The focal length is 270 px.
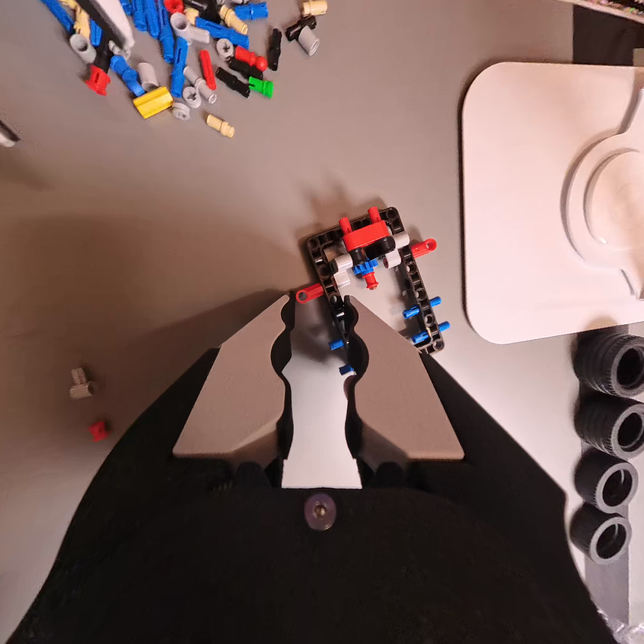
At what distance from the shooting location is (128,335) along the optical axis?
0.463 feet

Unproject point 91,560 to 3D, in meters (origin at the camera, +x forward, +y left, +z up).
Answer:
(0.047, 0.040, -0.041)

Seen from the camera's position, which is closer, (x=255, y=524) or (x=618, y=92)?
(x=255, y=524)

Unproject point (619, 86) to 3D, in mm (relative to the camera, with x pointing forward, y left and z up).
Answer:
(173, -191, 151)

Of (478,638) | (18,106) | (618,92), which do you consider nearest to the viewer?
(478,638)

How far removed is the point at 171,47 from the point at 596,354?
30.5 centimetres

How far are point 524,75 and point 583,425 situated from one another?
23.9 cm

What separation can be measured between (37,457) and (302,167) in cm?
20.5

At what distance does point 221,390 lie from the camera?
7.9 centimetres

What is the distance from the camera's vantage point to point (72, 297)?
0.440 ft

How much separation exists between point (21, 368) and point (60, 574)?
0.139 metres

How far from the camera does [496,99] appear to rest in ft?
0.523

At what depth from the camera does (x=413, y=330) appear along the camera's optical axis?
0.172m

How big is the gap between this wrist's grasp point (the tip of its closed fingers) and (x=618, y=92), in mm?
233

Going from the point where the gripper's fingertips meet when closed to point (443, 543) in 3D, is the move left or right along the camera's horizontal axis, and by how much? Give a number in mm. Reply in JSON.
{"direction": "right", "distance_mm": 20}

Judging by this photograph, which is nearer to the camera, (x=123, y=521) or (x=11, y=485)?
(x=123, y=521)

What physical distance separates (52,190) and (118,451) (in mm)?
137

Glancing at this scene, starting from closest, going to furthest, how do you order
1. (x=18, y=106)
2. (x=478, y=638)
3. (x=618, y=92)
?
1. (x=478, y=638)
2. (x=18, y=106)
3. (x=618, y=92)

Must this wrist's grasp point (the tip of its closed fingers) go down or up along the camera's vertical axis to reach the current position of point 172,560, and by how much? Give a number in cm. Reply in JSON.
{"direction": "down", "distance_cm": 5.3}

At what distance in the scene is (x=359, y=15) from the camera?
0.143 meters

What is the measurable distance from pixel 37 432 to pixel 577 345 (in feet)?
1.116

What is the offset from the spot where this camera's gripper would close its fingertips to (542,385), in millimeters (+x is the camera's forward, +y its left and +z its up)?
(44, -161, -61)

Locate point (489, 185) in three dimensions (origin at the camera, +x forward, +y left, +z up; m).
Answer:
(0.166, -0.103, 0.084)

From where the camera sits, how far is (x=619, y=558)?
0.237m

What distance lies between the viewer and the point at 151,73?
123mm

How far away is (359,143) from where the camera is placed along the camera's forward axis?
151 millimetres
